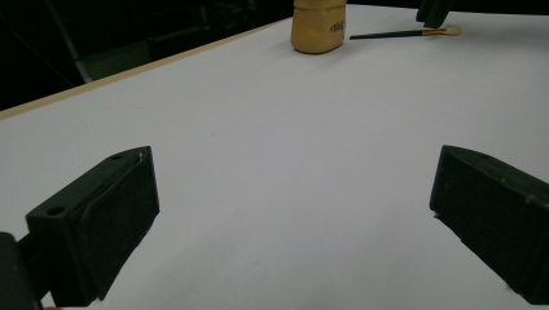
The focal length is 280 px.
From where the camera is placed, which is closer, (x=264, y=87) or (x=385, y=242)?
(x=385, y=242)

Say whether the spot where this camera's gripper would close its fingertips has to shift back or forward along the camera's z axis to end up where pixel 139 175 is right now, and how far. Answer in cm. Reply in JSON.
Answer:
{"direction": "back", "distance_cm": 2.8}

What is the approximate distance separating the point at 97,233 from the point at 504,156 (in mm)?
253

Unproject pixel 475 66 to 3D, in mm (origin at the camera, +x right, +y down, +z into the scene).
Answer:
(241, -107, 334)

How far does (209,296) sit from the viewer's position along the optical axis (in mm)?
142

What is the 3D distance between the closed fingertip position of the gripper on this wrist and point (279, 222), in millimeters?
76

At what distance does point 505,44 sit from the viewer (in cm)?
38.1

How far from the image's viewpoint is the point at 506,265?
6.8 cm

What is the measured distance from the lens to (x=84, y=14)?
1365 millimetres

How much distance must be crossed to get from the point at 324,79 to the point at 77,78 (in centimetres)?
162.5

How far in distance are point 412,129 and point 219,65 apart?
0.929ft

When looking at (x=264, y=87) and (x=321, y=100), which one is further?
(x=264, y=87)

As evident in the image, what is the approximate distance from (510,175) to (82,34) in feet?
5.799

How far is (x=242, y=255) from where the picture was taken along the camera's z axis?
0.523 feet

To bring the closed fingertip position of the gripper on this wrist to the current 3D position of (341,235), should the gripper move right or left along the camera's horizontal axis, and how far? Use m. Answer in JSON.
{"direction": "right", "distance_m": 0.029}

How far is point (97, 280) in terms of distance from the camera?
6.5 cm

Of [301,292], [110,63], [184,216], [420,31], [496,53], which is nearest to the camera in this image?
[301,292]

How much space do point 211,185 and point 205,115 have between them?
110mm

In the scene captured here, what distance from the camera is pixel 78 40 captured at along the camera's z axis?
1.381m

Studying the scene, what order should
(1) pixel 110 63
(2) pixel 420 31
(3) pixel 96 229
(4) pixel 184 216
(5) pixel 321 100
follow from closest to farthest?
(3) pixel 96 229, (4) pixel 184 216, (5) pixel 321 100, (2) pixel 420 31, (1) pixel 110 63

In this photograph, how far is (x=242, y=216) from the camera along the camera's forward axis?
0.596ft

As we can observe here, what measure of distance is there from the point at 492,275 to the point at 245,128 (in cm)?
20.6

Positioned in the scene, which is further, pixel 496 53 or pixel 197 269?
pixel 496 53

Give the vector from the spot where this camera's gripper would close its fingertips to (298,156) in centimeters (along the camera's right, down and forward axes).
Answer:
(0.9, -0.1, 11.4)

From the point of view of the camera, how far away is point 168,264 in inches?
6.23

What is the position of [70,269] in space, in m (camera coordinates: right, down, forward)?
(-0.044, 0.025, 0.060)

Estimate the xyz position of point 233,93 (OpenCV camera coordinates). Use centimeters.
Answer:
(-4.8, -7.2, 32.9)
